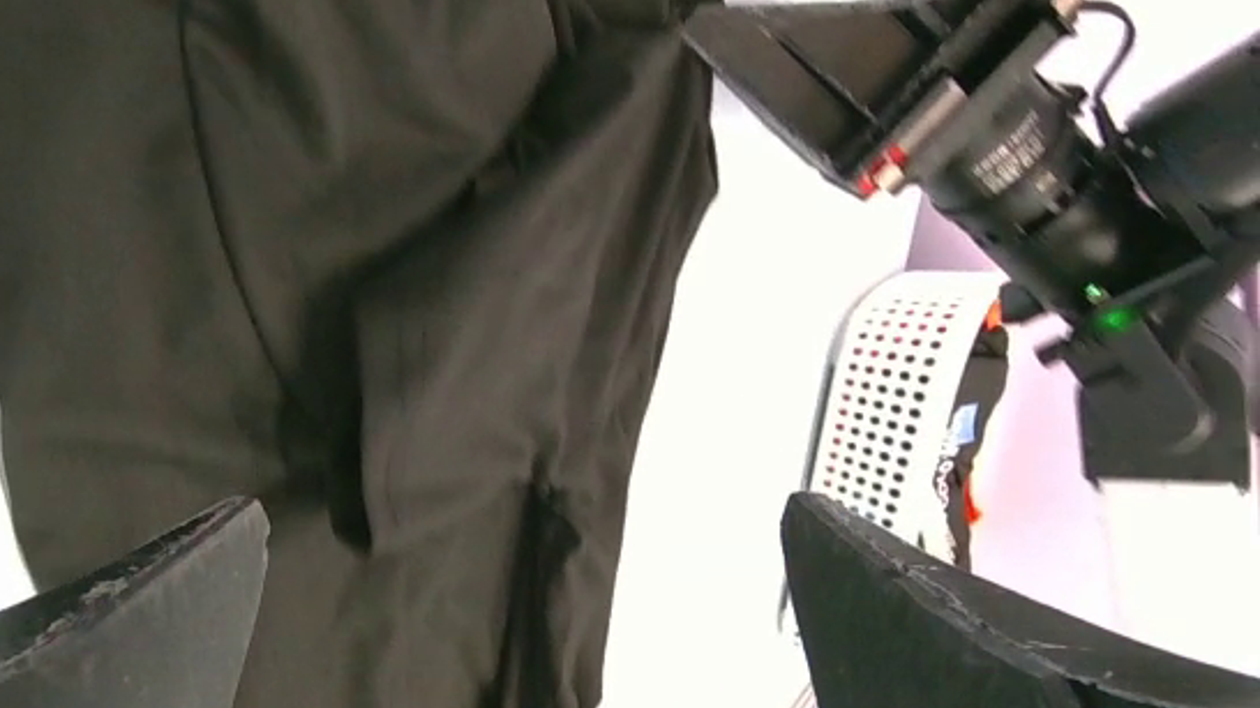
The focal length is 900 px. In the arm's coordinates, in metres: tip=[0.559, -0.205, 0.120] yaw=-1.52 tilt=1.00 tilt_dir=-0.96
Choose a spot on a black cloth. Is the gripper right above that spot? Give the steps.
Black cloth: at (358, 261)
Going straight down, the gripper lands at: (192, 385)
Error right in the image ≈ 0.048 m
Error up in the image ≈ 0.018 m
Image right, in the arm's axes = (cos(yaw), sin(yaw)) = (cos(-1.52), sin(-1.52)) = (0.051, -0.999)
Image up, in the arm's axes = (-sin(yaw), cos(yaw)) = (0.999, 0.051)
Move = error right × image right + error up × image up = 0.048 × (0.051, -0.999) + 0.018 × (0.999, 0.051) = (0.020, -0.047) m
Target = tip + move = (0.559, -0.205) + (0.020, -0.047) = (0.579, -0.252) m
Distance to move = √(0.020² + (-0.047)²) = 0.051 m
Lined up (within 0.02 m)? 0.051 ≥ 0.02, so no
